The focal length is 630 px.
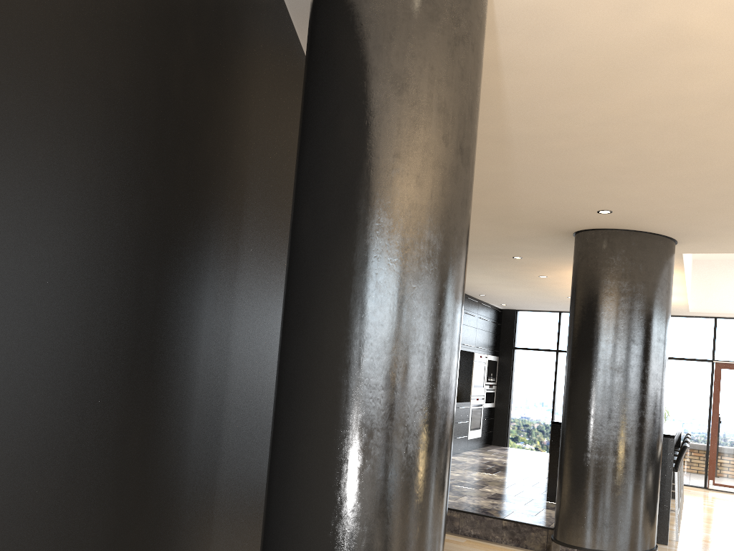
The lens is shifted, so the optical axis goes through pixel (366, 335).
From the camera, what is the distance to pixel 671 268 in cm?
519

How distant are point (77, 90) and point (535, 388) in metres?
11.1

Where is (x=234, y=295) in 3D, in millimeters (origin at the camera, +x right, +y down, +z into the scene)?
(-400, -122, 1916)

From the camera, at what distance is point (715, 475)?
32.6 ft

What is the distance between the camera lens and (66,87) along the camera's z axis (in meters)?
0.99

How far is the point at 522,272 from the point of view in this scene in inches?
295

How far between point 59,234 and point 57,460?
0.37m

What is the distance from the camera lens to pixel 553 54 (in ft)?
7.92

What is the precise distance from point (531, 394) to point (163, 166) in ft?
35.2

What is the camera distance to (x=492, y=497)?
666 cm

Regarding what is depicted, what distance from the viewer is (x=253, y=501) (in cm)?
233

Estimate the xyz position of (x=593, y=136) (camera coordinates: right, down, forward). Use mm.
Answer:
(1136, -1001, 3178)

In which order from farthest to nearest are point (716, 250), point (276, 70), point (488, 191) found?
point (716, 250)
point (488, 191)
point (276, 70)

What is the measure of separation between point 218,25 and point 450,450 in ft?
4.28

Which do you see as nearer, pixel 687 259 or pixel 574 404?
pixel 574 404

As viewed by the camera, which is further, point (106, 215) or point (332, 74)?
point (332, 74)

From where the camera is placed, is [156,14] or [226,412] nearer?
[156,14]

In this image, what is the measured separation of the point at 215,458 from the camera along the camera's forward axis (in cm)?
186

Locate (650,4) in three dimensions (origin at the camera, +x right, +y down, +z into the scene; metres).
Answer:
(0.92, -1.07, 2.05)

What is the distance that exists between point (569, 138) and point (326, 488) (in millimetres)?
2384

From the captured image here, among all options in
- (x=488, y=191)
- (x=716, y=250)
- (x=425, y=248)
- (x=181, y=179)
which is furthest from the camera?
(x=716, y=250)

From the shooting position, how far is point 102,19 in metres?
1.07

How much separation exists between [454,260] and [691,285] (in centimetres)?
936
